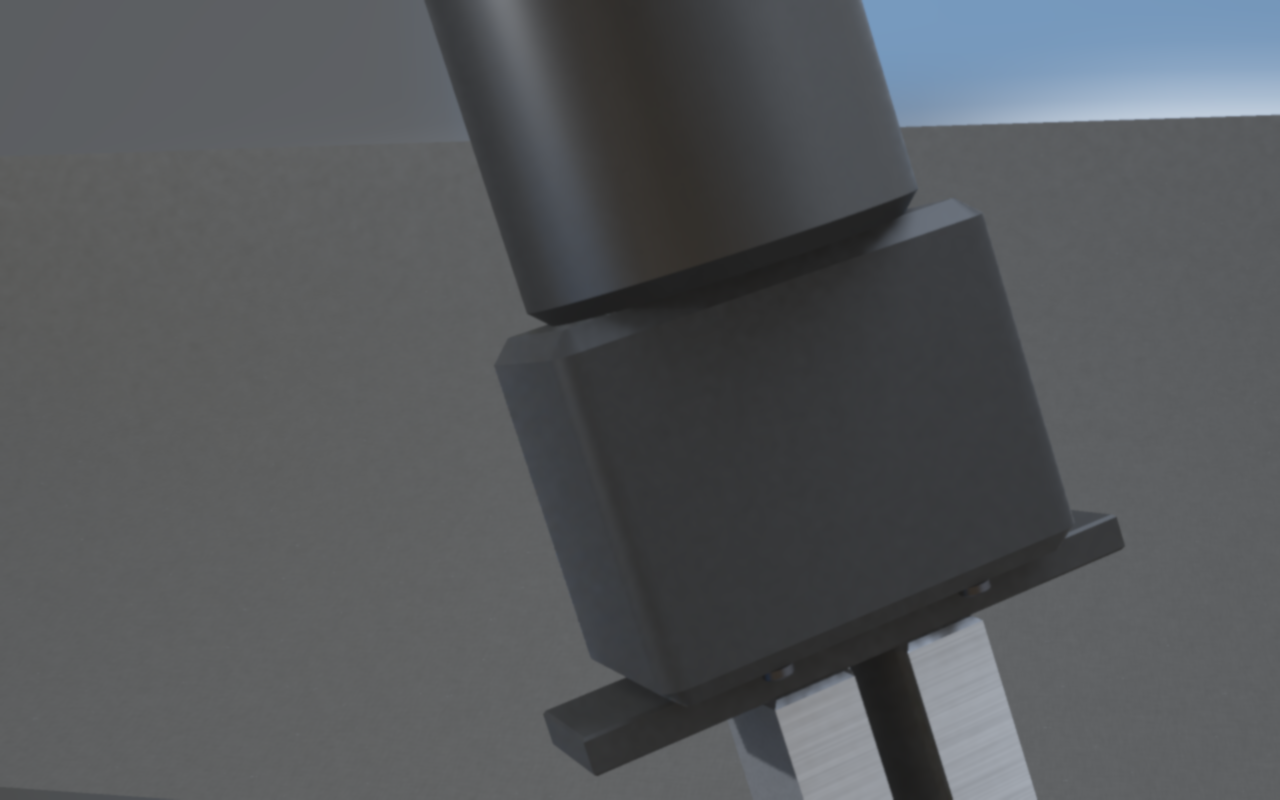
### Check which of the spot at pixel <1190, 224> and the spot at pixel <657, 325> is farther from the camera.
Of the two, the spot at pixel <1190, 224> and the spot at pixel <657, 325>, the farther is the spot at pixel <1190, 224>.

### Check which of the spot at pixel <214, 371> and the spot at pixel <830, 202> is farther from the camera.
Of the two, the spot at pixel <214, 371> and the spot at pixel <830, 202>, the farther is the spot at pixel <214, 371>.

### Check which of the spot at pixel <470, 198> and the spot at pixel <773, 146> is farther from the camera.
Of the two, the spot at pixel <470, 198> and the spot at pixel <773, 146>, the farther is the spot at pixel <470, 198>.

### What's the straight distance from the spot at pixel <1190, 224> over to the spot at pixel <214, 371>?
Going straight from the spot at pixel <1190, 224> to the spot at pixel <214, 371> covers 2104 mm.

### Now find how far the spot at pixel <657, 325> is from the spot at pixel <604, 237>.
The distance separating the spot at pixel <604, 237> and the spot at pixel <657, 325> is roughly 14 mm.

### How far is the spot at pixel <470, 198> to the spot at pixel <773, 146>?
distance from the spot at pixel <470, 198> to the spot at pixel <773, 146> is roughly 4084 mm

